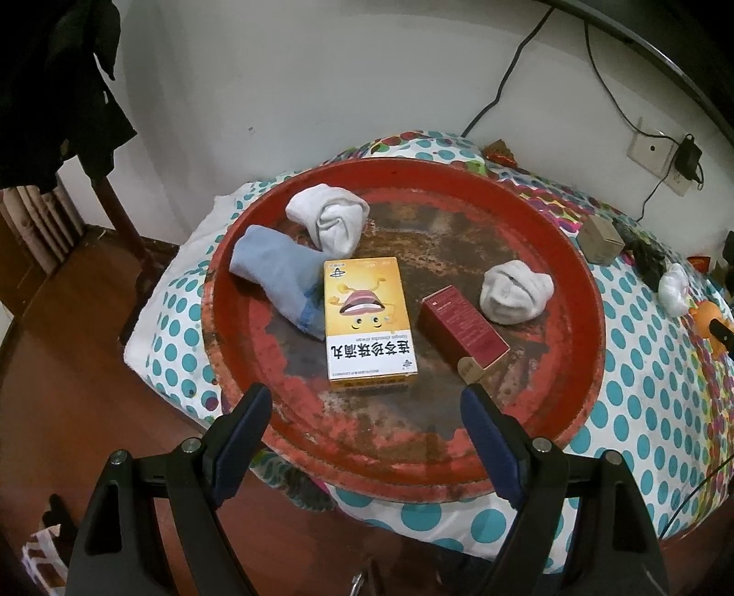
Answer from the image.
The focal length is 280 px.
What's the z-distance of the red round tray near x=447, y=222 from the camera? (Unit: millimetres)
283 mm.
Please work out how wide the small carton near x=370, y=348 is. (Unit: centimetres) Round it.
5 cm.
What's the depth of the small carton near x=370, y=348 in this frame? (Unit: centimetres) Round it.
16 cm.
